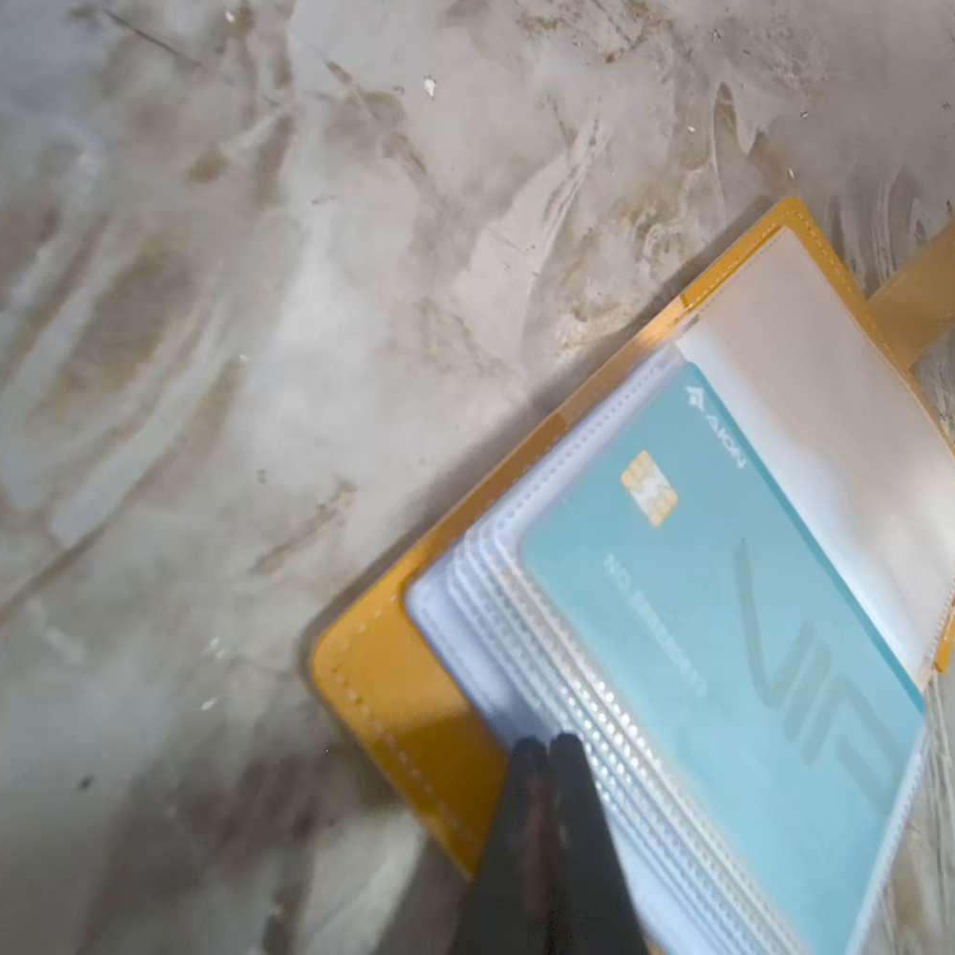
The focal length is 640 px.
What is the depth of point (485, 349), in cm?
11.9
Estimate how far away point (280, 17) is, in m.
0.115
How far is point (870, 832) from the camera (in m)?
0.117
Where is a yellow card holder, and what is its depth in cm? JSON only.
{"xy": [389, 691], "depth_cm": 9.2}
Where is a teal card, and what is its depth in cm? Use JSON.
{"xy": [757, 676], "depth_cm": 11.3}
